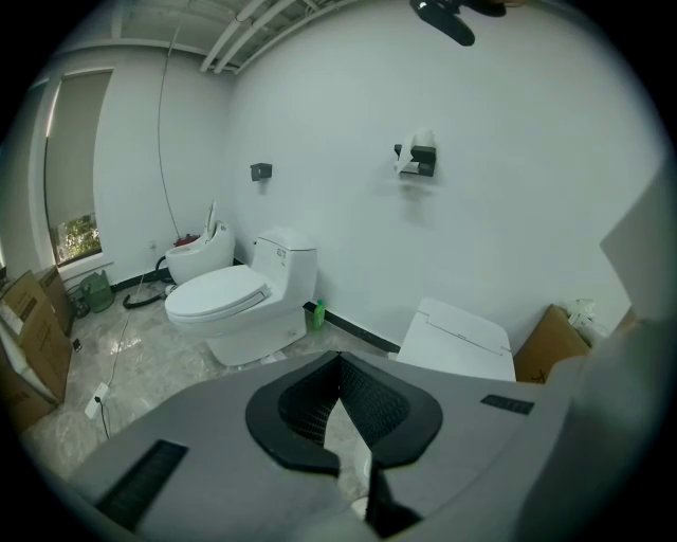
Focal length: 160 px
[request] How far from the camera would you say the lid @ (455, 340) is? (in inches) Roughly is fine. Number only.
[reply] 17
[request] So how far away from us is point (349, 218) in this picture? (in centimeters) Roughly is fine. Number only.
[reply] 87
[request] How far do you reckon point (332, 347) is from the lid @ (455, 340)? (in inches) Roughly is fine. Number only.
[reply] 30
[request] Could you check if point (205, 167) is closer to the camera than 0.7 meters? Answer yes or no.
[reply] no
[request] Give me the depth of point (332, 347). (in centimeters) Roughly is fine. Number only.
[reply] 98
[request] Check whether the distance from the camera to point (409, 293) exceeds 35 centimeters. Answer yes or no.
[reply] yes
